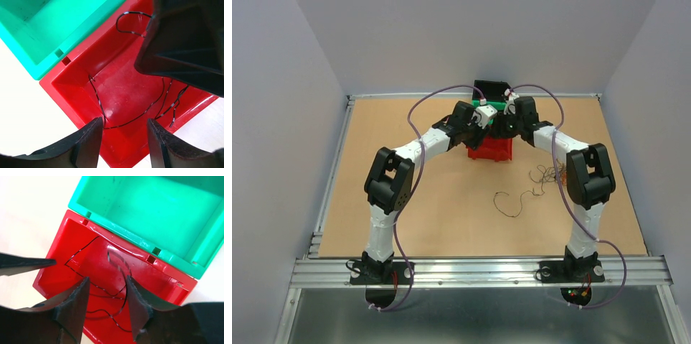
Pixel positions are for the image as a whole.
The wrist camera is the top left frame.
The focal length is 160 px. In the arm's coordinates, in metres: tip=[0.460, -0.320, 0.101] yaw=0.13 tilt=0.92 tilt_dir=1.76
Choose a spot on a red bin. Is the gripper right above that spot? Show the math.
Red bin: at (125, 90)
Spot straight below the gripper: (130, 116)
Gap right in the image: about -0.006 m
Gap up in the image: about 0.035 m
Image right, in the arm's axes = (cos(yaw), sin(yaw)) = (cos(0.13), sin(0.13)) = (0.992, 0.130)
Image up, in the arm's axes = (-sin(yaw), cos(yaw)) = (-0.130, 0.992)
Move = gap right * image right + gap up * image up = -0.006 * (0.992, 0.130) + 0.035 * (-0.130, 0.992) = (-0.011, 0.034) m
Target = tip + move = (0.460, -0.320) + (-0.011, 0.034) = (0.449, -0.286) m
Length of the move = sqrt((-0.011)^2 + 0.034^2) = 0.036 m
Lined up (within 0.02 m)? 0.036 >= 0.02, so no
